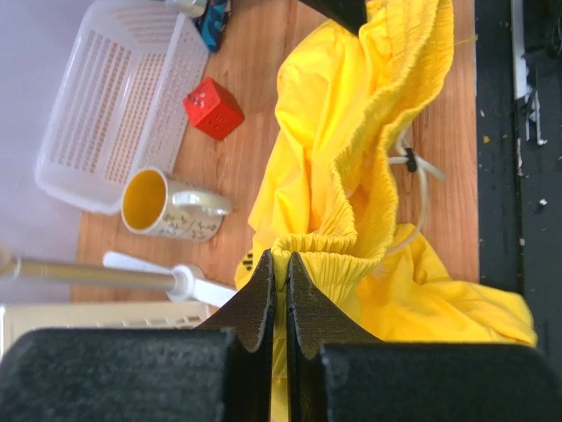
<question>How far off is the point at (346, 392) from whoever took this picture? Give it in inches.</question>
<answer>Looks like 1.2in.</answer>
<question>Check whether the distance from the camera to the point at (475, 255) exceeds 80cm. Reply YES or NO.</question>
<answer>NO</answer>
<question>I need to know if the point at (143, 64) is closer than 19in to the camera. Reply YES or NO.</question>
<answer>NO</answer>
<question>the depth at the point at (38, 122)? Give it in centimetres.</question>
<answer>The point at (38, 122) sits about 69.9cm away.</answer>
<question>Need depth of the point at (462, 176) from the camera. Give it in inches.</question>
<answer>Maybe 16.5in.</answer>
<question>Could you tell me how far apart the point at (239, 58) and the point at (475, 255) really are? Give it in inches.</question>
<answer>Around 17.9in, point to point.</answer>
